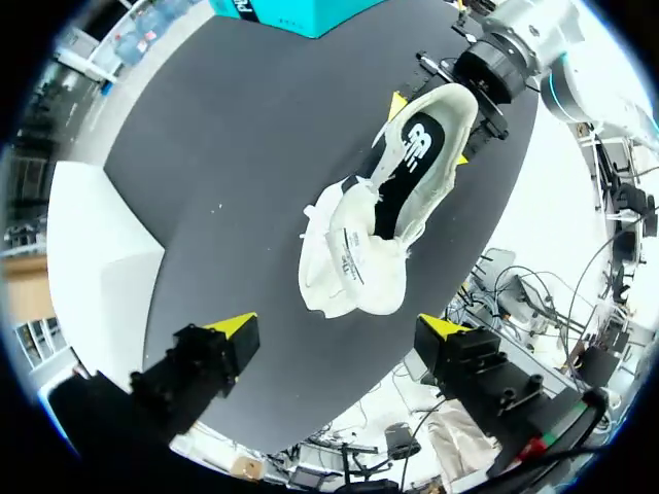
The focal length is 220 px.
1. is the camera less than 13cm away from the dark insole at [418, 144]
No.
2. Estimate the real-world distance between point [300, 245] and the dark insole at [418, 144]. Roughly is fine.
19cm.
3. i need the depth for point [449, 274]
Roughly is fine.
28cm.
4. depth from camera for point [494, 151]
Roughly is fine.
26cm.
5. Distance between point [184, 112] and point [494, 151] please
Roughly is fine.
51cm.
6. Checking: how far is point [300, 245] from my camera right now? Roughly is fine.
27cm.
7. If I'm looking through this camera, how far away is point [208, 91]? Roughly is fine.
24cm.
